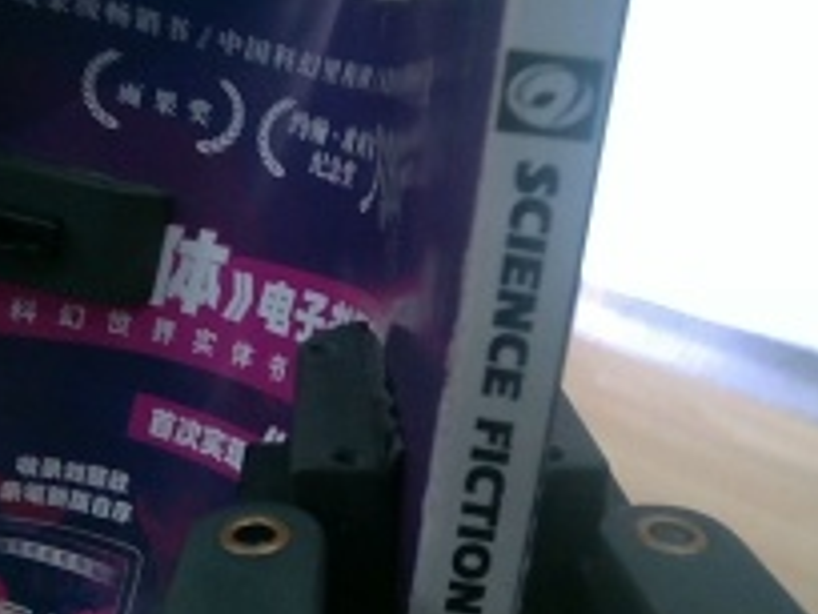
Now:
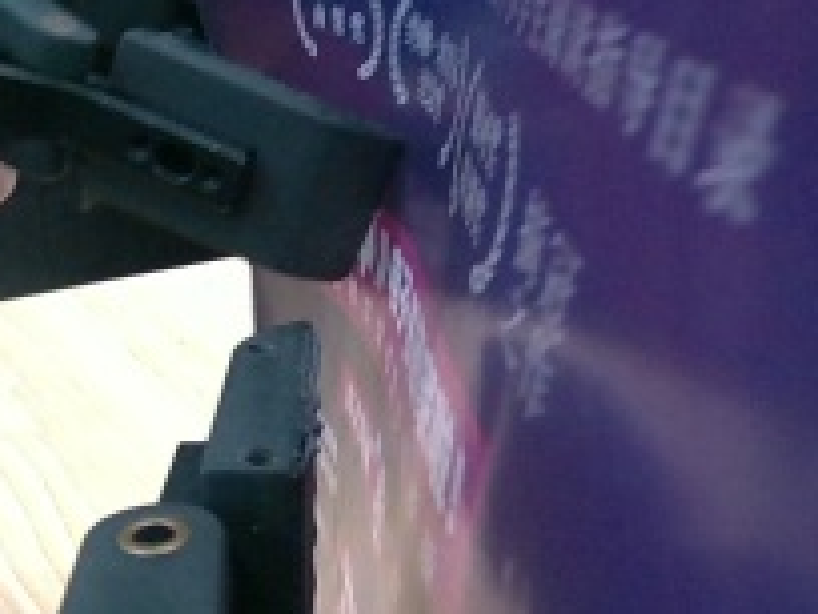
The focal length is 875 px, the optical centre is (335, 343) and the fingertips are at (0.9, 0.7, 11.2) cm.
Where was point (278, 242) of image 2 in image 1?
[92, 281]
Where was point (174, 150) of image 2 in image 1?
[2, 227]
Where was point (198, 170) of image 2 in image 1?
[21, 239]
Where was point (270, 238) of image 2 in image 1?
[86, 279]
